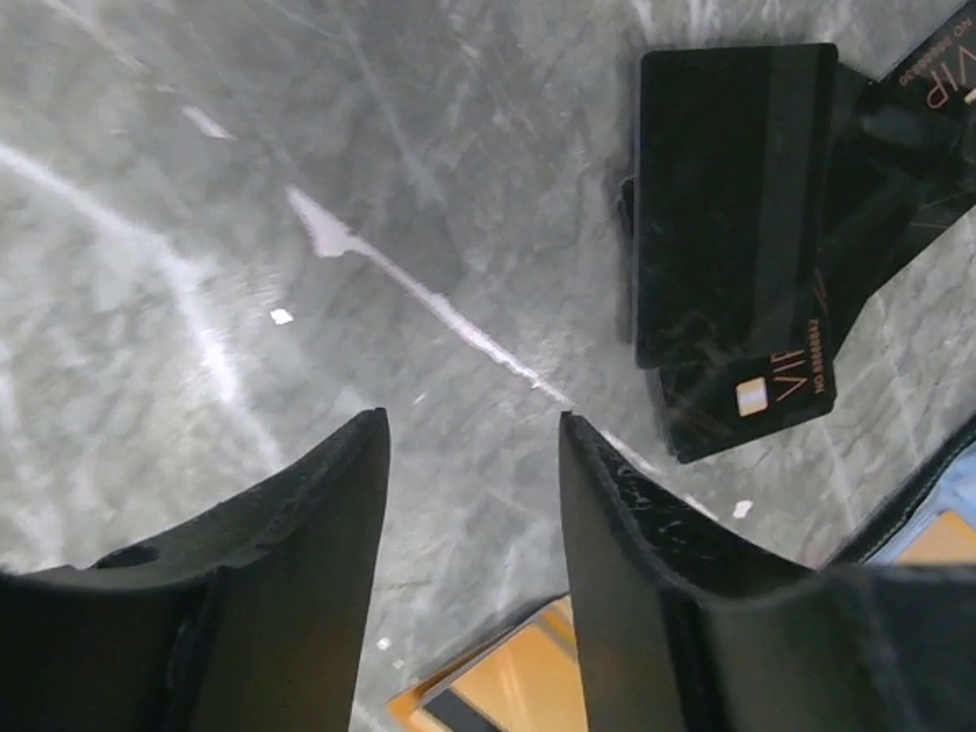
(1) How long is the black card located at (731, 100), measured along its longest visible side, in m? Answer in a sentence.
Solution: The maximum extent of the black card located at (731, 100) is roughly 0.084 m.
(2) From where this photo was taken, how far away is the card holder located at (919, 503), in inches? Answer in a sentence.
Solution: The distance between the lens and the card holder located at (919, 503) is 9.7 in.
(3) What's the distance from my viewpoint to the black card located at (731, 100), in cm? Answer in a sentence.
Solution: The estimated depth of the black card located at (731, 100) from the camera is 18.1 cm.
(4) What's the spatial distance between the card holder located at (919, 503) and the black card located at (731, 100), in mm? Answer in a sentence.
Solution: As the crow flies, the card holder located at (919, 503) to the black card located at (731, 100) is 162 mm.
